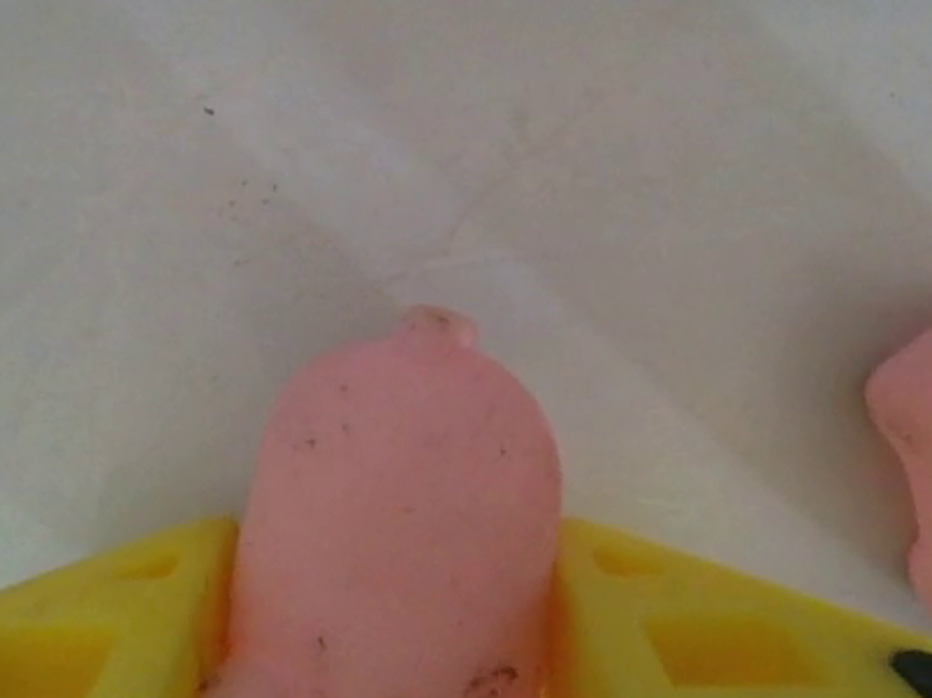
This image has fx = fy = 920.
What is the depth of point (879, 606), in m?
0.097
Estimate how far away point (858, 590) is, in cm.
9.8
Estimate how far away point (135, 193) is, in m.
0.101
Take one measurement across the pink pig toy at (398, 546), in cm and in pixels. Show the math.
Real span ≈ 2.9 cm
Edges: (239, 546), (557, 546)
Span in the image = 557 - 239 = 318 px
